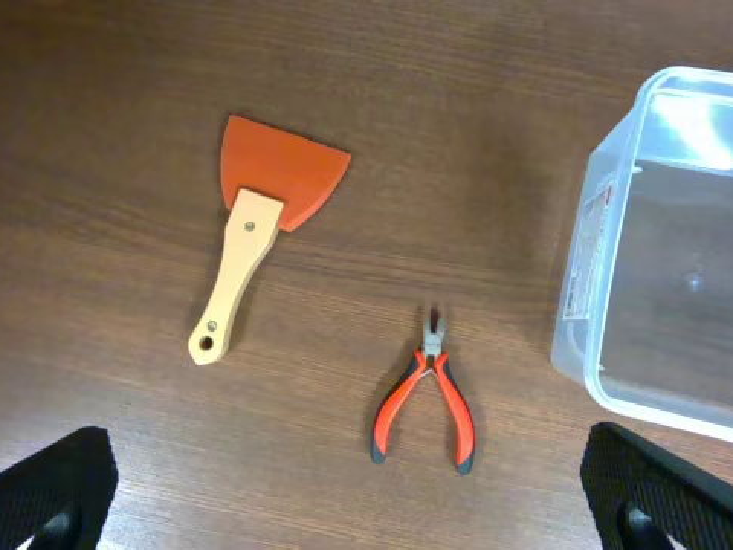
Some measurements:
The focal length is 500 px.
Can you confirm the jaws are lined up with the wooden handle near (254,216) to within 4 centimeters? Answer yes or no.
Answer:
no
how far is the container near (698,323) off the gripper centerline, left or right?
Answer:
right: 24.1 centimeters
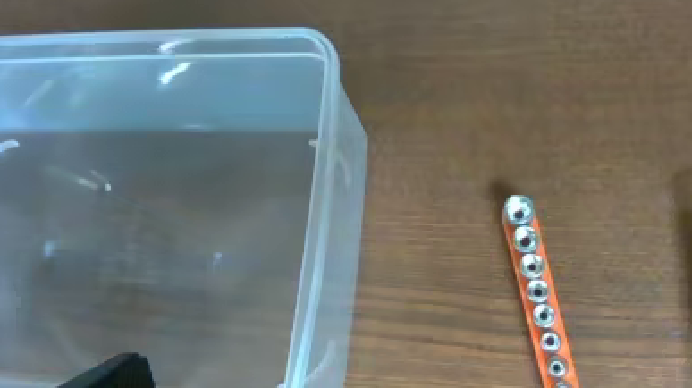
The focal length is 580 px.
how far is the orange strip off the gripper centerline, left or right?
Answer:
right: 5.5 centimeters
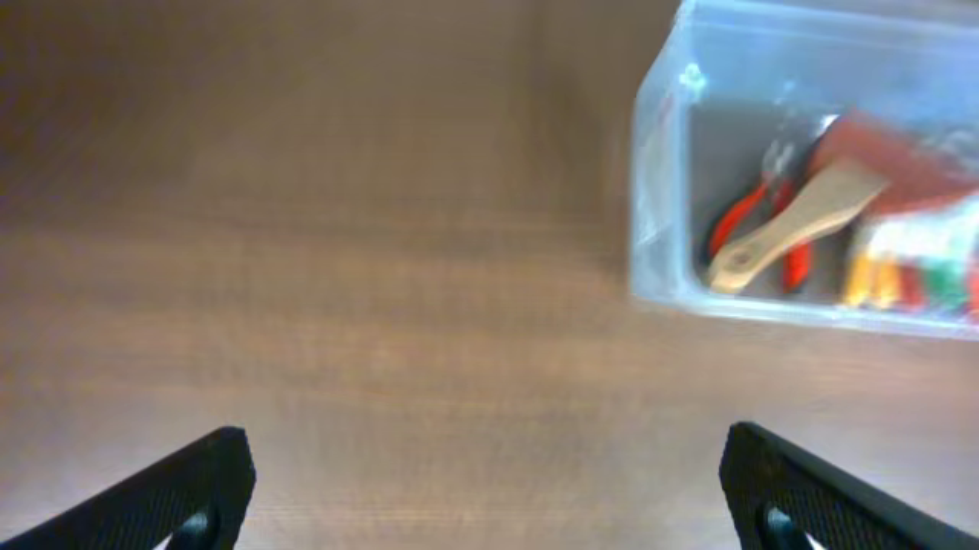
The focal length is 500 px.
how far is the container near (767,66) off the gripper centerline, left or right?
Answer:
right: 18.8 centimeters
